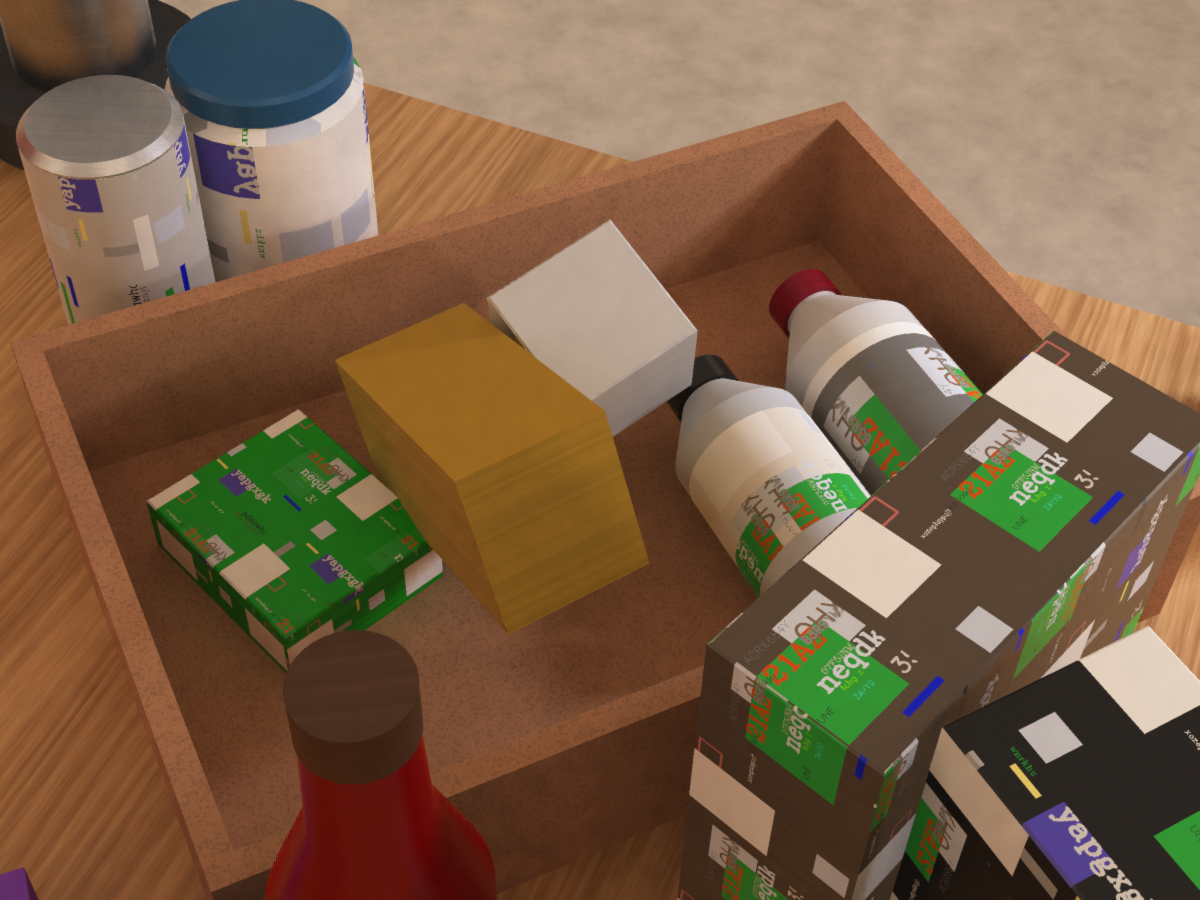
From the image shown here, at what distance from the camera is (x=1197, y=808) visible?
39.7 centimetres

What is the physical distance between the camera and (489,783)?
547mm

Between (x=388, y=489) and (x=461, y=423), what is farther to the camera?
(x=388, y=489)

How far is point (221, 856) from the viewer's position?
526mm

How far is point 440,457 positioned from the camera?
0.585 metres

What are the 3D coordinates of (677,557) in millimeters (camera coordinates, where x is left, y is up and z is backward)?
(-31, -44, -701)

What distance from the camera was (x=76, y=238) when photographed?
27.55 inches

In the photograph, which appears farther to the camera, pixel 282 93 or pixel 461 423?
pixel 282 93

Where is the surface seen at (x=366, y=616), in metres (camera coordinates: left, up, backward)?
(0.090, -0.064, -0.667)

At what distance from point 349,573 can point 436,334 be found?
0.098 metres

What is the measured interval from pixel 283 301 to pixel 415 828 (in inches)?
13.61

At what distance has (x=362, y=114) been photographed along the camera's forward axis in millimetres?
758

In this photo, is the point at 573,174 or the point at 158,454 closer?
the point at 158,454

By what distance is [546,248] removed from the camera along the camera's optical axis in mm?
755

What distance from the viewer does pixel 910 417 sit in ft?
2.206

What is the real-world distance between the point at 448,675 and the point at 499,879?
0.303 ft

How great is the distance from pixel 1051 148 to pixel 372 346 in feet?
4.633
